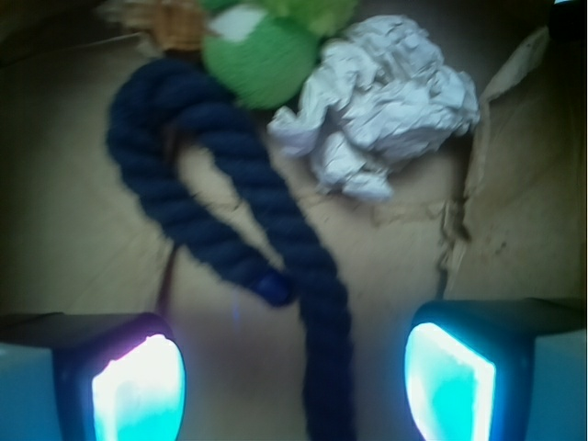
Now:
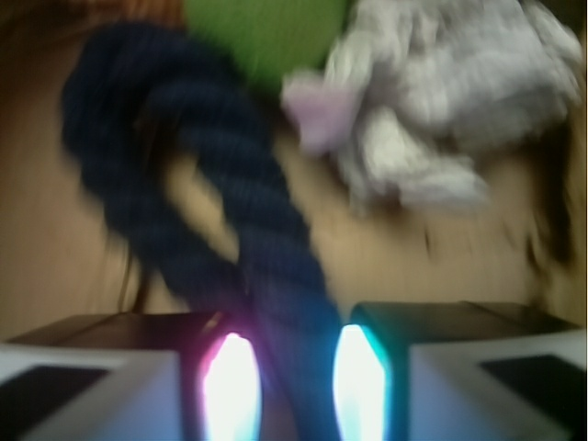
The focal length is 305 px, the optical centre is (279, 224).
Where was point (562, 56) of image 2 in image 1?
[445, 105]
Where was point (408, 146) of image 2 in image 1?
[348, 158]
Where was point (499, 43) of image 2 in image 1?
[401, 98]
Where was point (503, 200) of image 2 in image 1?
[428, 184]
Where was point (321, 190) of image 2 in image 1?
[300, 175]
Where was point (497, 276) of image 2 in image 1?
[418, 236]
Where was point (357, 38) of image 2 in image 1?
[321, 80]
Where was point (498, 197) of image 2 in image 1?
[425, 181]
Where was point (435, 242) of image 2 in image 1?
[377, 212]
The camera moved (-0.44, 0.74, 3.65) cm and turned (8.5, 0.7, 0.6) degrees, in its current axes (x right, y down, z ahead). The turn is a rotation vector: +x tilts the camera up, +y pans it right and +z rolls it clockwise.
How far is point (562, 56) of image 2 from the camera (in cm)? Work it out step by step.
Same point in image 1: (445, 105)
Lens distortion: too large to triangulate
Depth by eye ~ 4.1 cm
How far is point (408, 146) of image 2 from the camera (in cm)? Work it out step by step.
Same point in image 1: (348, 158)
Lens distortion: small
Corrected for the turn = (348, 158) rotated by (-8.5, -0.7, -0.6) degrees = (342, 204)
Parallax in x = 342 - 408 = -66 px
Pixels from centre = 342 - 279 = 63 px
Depth = (focal length * move right - pixels from centre * move ahead) / parallax = (305 * (-0.44) - 63 * 3.65) / (-66) = (-134.2 - 229.95) / (-66) = -364.15 / (-66) = 5.5 cm
